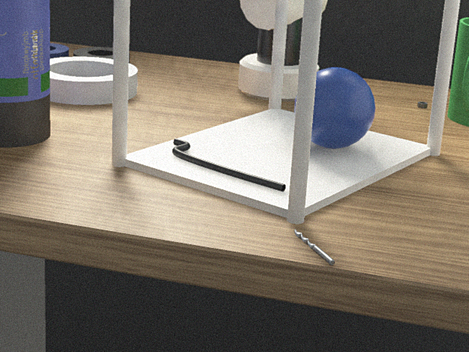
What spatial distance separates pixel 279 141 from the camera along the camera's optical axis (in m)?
0.87

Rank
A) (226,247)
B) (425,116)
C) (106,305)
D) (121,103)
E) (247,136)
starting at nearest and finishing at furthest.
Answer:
(226,247), (121,103), (247,136), (425,116), (106,305)

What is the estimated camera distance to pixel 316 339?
150.4 centimetres

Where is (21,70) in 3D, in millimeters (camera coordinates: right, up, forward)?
(-179, 88, 815)

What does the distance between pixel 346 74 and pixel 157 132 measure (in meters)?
0.19

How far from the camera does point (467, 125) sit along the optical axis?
976 millimetres

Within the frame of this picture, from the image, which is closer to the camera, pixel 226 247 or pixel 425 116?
pixel 226 247

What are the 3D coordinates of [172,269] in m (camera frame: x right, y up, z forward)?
(-0.042, -0.064, 0.666)

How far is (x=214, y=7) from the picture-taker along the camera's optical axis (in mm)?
1386

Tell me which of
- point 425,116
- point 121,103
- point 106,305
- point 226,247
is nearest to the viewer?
point 226,247

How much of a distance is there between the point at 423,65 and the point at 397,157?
1.693 ft

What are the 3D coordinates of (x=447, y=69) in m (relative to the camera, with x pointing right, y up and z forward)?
(0.187, 0.094, 0.852)

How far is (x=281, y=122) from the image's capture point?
93.0cm

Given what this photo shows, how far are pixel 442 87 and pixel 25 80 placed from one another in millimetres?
362

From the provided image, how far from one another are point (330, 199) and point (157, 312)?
2.852ft

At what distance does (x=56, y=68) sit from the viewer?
3.405ft

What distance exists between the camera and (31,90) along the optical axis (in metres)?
0.83

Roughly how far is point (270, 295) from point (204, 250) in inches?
2.09

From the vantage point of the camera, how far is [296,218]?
0.70 metres

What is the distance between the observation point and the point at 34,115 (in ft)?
2.74

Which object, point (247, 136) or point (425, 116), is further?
point (425, 116)

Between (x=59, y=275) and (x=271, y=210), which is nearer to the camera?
(x=271, y=210)

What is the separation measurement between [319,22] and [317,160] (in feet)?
0.62
